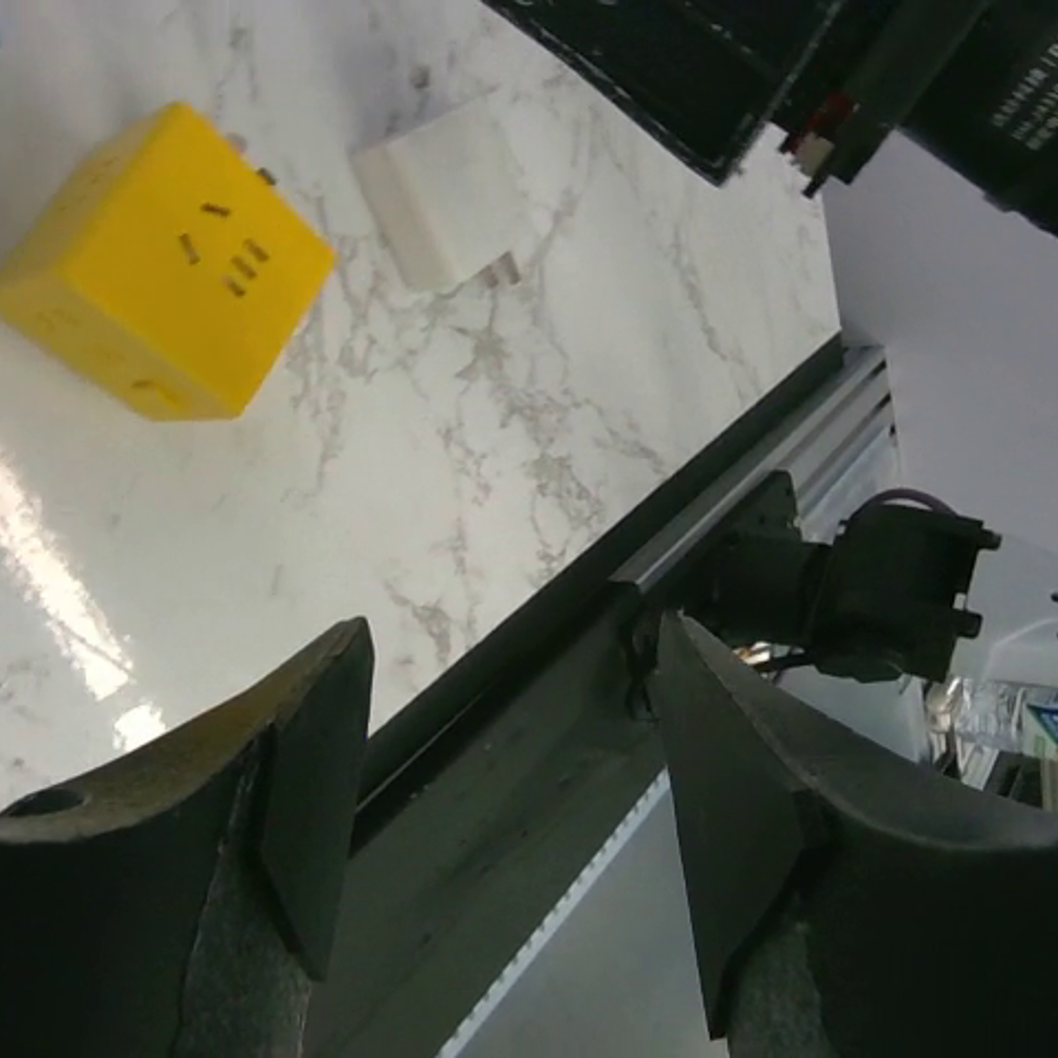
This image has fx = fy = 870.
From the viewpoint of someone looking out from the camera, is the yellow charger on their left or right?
left

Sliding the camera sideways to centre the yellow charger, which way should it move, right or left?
left

